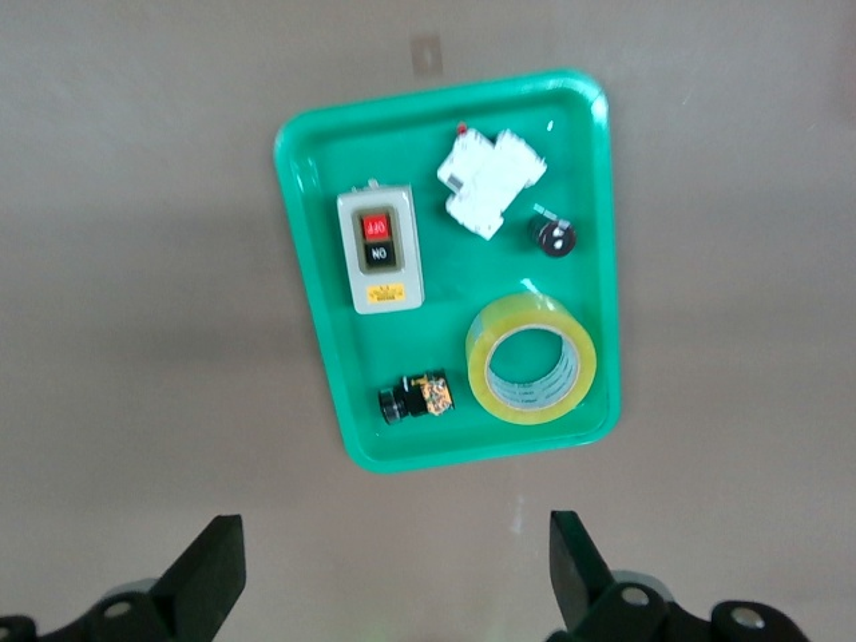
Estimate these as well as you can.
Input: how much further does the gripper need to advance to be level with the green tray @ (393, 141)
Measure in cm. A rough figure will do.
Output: About 28 centimetres.
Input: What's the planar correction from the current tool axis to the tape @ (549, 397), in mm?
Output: 115 millimetres right, 28 millimetres down.
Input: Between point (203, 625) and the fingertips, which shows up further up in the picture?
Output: The fingertips.
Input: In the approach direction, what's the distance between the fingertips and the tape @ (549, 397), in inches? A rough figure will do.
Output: About 12 inches.
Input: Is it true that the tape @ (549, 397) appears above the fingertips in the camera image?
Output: Yes.
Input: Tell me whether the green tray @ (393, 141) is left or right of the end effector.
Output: Left.
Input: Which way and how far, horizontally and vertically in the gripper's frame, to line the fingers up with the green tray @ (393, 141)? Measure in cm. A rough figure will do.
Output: 2 centimetres left, 19 centimetres up.
